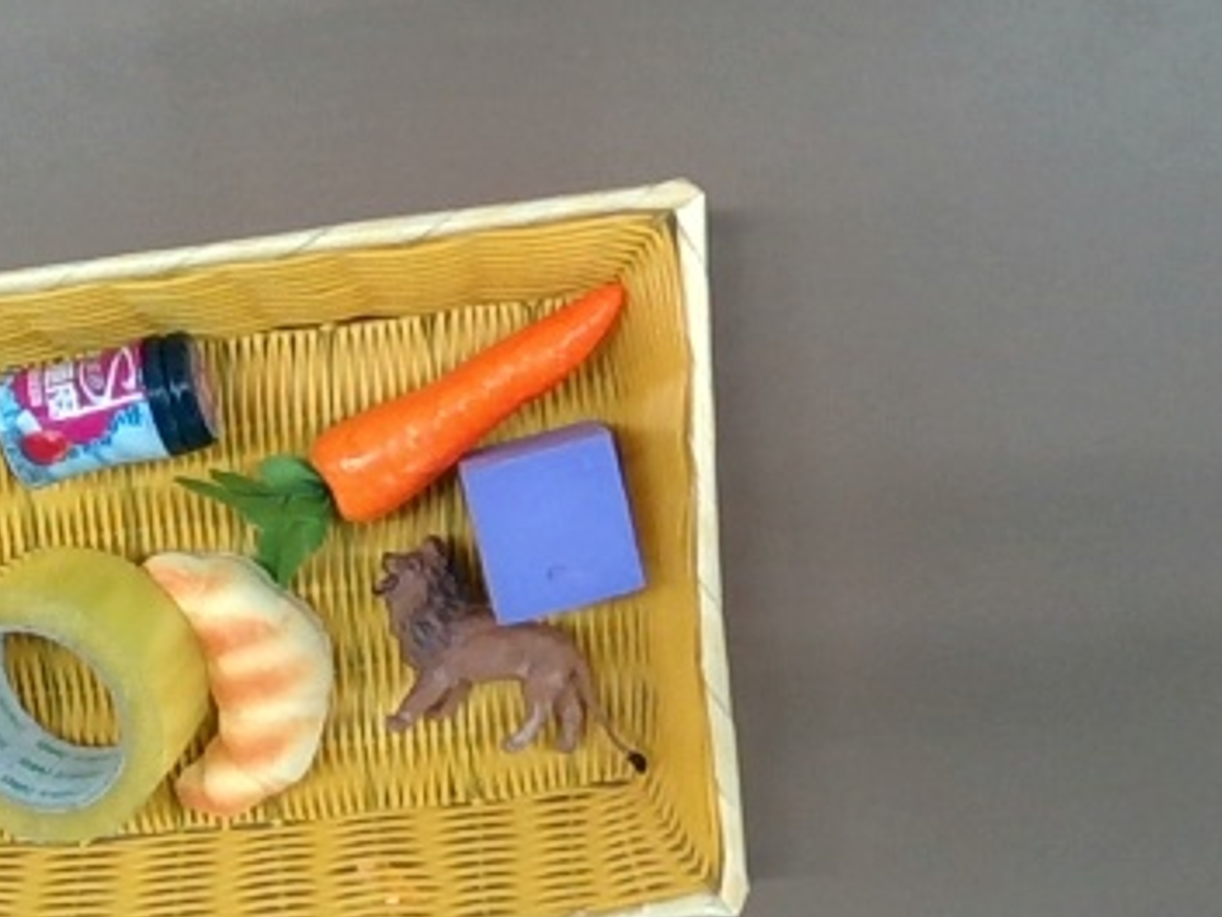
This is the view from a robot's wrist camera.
Give me the depth of the striped croissant toy at (x=265, y=644). Tell me briefly. Roughly 0.545 m from the viewpoint.
Find the true width of the purple block. Tell me briefly. Close to 0.059 m.
Checking: how far is the toy carrot at (x=380, y=456) from my camera right now? Tell me briefly. 0.528 m from the camera.
